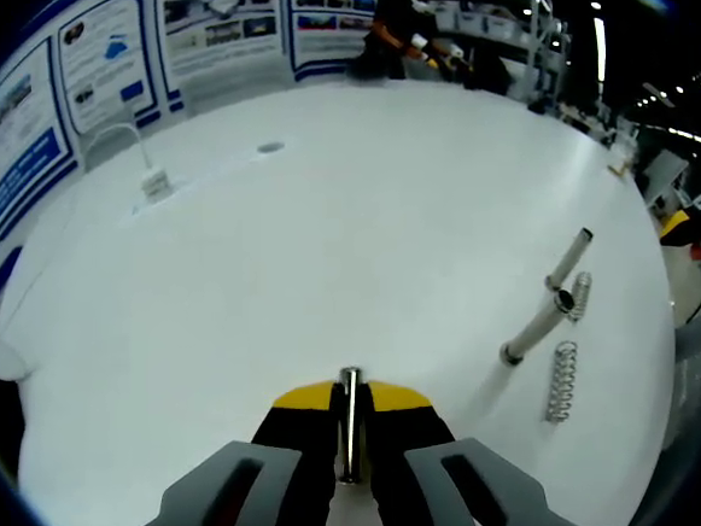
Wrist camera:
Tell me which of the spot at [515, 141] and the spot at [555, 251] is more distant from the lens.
The spot at [515, 141]
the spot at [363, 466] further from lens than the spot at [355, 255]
Nope
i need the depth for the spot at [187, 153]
36.2 centimeters
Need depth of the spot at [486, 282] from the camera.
16.6 centimeters
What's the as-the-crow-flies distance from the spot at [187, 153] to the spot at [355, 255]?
39.4 centimeters
